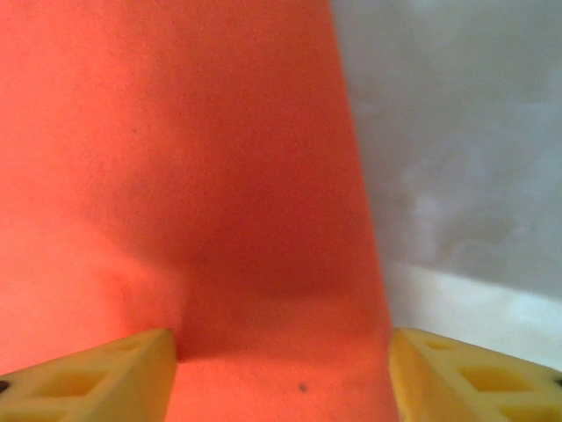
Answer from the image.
What depth does the camera see pixel <147, 228> at in cm? Just the number.
10.2
What depth does the camera see pixel <407, 242> at in cm? Just the number.
11.3
What depth does the camera see pixel <152, 210> at in cm? Just the number.
10.3
